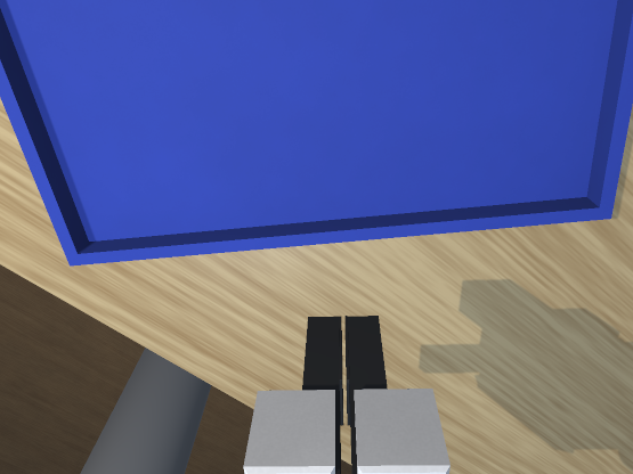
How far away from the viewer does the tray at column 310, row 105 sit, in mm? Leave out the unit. 243
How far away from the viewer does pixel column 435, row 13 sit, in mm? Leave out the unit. 223
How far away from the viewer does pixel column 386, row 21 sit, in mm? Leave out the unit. 225
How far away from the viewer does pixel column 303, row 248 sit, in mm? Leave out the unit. 283
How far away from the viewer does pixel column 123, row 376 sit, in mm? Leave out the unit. 1157
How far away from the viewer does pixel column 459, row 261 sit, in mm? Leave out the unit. 283
